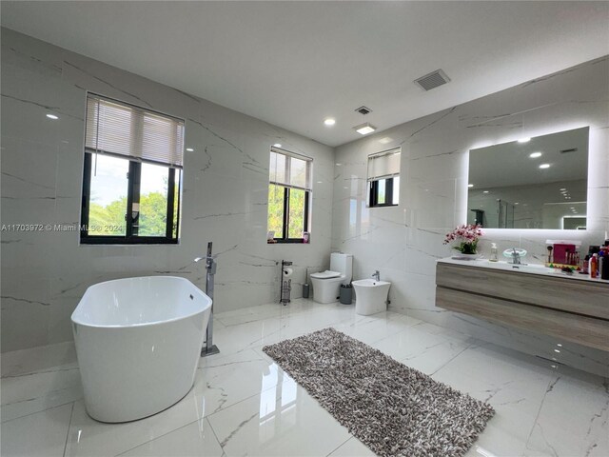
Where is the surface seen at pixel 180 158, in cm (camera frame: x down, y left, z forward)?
(-81, 144, 286)

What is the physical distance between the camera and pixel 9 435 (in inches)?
51.2

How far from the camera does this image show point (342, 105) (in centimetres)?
297

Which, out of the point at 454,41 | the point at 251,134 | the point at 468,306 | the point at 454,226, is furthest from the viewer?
the point at 251,134

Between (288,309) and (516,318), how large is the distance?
241 centimetres

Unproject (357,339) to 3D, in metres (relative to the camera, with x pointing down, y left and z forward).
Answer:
(1.15, -0.55, 2.55)

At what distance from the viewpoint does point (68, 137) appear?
7.36ft

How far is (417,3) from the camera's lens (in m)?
1.65

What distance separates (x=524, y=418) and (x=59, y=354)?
3.49m

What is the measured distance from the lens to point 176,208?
2.89m

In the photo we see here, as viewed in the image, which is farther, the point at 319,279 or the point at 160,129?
the point at 319,279

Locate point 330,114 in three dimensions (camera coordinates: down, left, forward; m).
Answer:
(-1.48, -0.34, 3.21)

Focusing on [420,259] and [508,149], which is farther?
[420,259]

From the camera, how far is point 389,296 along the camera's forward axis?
3.53 meters

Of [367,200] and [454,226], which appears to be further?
[367,200]

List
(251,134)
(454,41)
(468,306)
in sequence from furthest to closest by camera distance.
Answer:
(251,134), (468,306), (454,41)

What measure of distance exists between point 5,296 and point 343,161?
4246 millimetres

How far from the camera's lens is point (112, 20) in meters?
1.89

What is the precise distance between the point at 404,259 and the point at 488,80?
2.14 metres

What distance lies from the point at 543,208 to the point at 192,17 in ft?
11.2

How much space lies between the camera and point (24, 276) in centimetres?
210

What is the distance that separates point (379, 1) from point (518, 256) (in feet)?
8.11

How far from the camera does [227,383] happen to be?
1.79 meters
